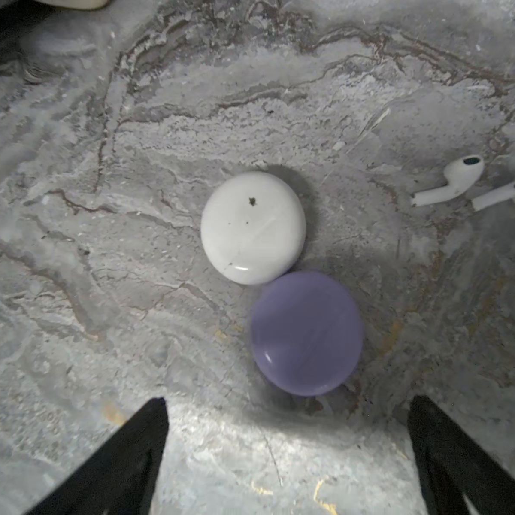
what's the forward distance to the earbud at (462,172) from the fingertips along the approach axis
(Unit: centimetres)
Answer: 6.4
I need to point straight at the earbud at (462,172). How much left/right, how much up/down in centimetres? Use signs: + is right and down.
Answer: (7.7, -5.9)
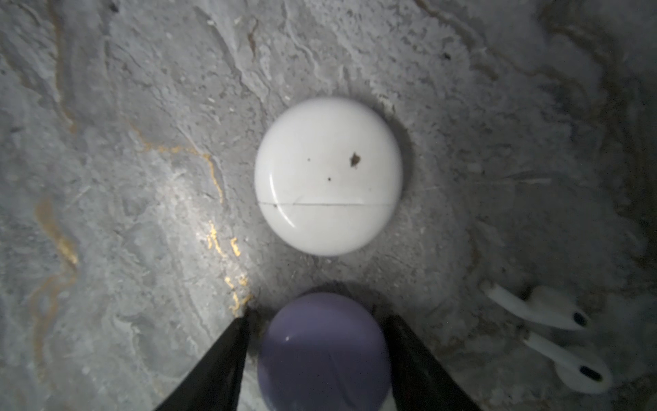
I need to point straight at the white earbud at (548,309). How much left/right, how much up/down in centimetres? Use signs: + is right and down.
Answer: (8.9, -1.3)
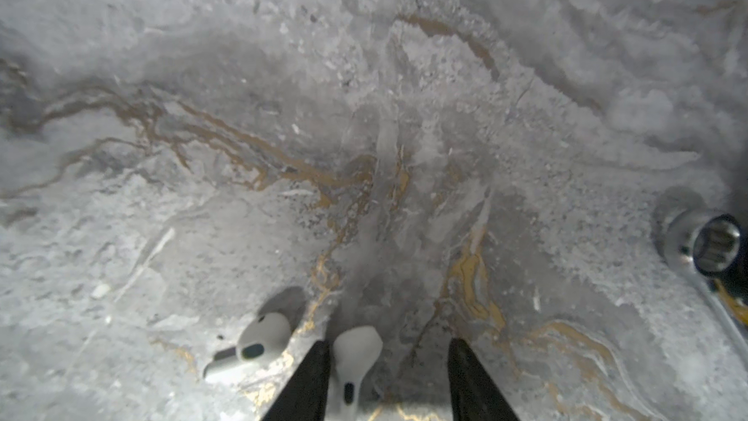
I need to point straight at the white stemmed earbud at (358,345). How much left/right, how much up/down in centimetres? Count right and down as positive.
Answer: (-1.0, -0.3)
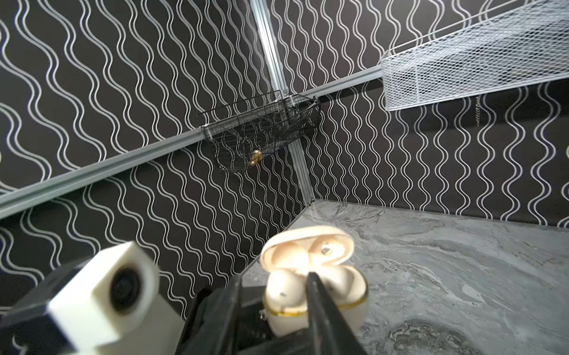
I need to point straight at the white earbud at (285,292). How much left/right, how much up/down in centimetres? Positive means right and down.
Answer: (0.6, 0.6)
